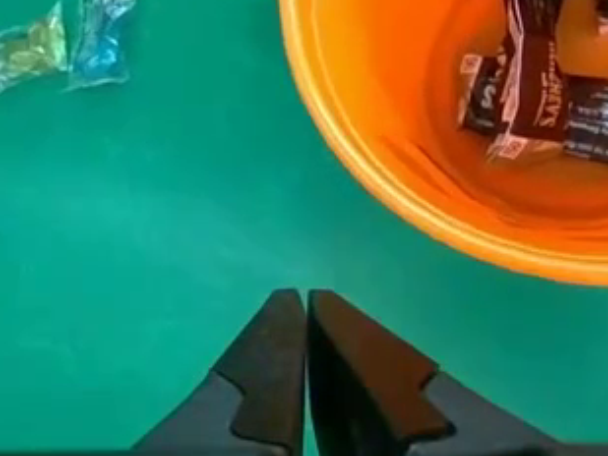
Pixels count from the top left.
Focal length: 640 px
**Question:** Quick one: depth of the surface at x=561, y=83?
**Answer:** 9.0 inches

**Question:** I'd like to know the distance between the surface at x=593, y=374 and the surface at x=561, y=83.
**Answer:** 4.2 inches

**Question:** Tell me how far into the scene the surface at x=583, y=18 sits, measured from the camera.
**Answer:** 9.6 inches

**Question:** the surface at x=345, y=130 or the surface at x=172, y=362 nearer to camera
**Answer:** The surface at x=345, y=130

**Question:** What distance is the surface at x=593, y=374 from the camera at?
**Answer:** 9.6 inches

